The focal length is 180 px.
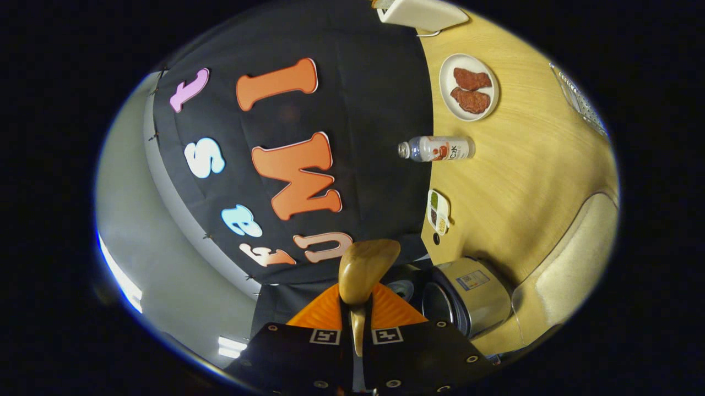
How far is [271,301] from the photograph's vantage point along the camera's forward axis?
3.524 ft

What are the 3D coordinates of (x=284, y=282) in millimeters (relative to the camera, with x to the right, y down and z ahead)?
(-466, 614, 999)

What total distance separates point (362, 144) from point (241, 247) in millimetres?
899

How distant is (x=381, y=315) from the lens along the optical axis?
82 millimetres

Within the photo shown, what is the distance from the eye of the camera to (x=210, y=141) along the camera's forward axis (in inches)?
20.55

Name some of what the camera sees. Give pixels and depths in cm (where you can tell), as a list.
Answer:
- table (524, 165)
- wooden spoon (364, 270): 9.5 cm

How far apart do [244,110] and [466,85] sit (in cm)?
70.0

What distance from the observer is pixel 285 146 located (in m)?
0.583

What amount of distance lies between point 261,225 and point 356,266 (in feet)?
2.738

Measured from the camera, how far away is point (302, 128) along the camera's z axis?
0.551m

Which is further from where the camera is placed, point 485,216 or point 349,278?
point 485,216

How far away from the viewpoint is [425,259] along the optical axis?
0.952 m

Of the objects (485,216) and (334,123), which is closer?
(485,216)

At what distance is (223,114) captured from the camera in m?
0.471

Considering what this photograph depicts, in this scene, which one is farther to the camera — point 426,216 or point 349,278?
point 426,216

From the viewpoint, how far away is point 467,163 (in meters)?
0.404

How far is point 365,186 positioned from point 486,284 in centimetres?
58.6

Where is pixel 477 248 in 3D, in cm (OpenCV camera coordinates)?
(35.0, 15.2, 39.9)
